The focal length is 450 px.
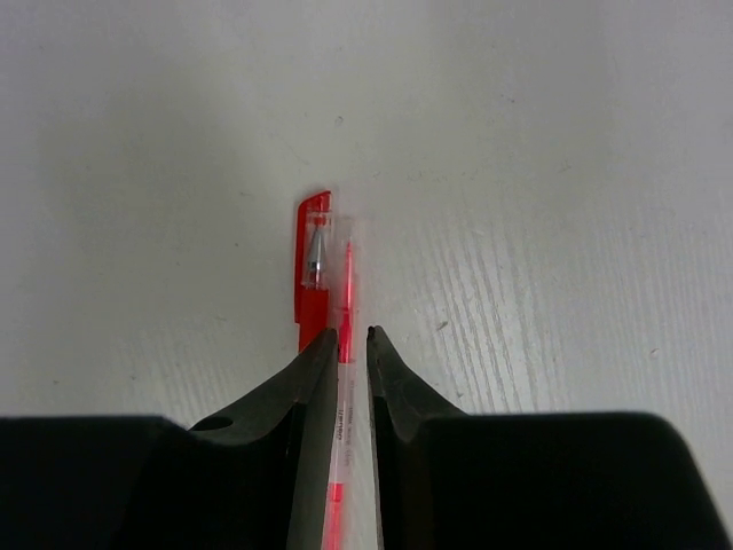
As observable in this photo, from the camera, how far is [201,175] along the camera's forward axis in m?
0.169

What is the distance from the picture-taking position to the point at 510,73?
17.5cm

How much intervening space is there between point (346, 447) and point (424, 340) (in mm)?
53

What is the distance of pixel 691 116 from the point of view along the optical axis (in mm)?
182

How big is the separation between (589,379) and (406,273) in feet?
0.296

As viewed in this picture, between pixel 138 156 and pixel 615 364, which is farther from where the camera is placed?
pixel 615 364

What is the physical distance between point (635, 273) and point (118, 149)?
209 mm

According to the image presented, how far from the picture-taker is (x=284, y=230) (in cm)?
17.3

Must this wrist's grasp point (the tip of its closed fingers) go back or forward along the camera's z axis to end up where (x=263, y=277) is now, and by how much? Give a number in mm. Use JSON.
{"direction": "forward", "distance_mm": 25}

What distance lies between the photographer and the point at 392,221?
6.94 inches

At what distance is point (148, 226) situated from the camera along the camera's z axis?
0.169 meters

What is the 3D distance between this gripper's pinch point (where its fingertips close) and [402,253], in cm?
4.5

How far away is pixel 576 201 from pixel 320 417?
0.457 ft

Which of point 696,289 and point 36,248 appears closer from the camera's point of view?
point 36,248

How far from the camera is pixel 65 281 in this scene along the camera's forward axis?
16.9 cm

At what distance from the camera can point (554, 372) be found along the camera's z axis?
0.187 m

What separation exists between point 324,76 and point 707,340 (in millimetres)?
192

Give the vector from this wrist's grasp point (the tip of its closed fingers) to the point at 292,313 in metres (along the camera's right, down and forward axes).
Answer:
(-0.024, -0.006, 0.027)

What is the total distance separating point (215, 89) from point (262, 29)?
28 millimetres

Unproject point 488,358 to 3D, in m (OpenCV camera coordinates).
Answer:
(0.049, 0.032, 0.184)

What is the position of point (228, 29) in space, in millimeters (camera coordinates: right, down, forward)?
(-52, -92, 166)

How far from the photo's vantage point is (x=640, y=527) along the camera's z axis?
2.9 centimetres

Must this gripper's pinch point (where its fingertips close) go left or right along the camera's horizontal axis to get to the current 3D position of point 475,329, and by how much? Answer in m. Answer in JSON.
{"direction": "right", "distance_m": 0.048}

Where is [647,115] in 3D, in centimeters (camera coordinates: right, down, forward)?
(11.2, -6.6, 18.1)
